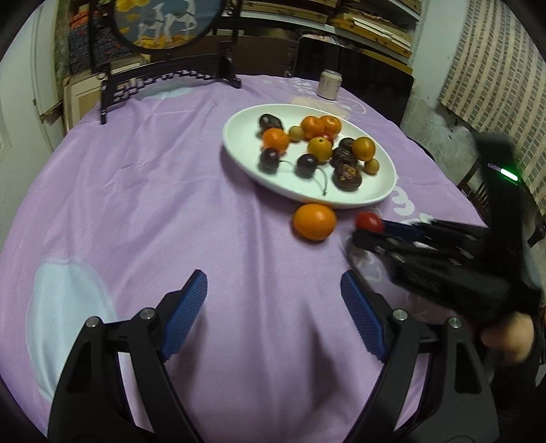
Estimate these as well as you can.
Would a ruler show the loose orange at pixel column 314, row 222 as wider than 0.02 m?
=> Yep.
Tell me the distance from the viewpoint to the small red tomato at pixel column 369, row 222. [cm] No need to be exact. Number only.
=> 18
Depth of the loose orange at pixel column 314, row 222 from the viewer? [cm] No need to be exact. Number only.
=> 19
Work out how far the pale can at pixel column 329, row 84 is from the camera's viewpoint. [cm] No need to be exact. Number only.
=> 52
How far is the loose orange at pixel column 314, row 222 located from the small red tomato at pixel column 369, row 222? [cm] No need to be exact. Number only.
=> 5
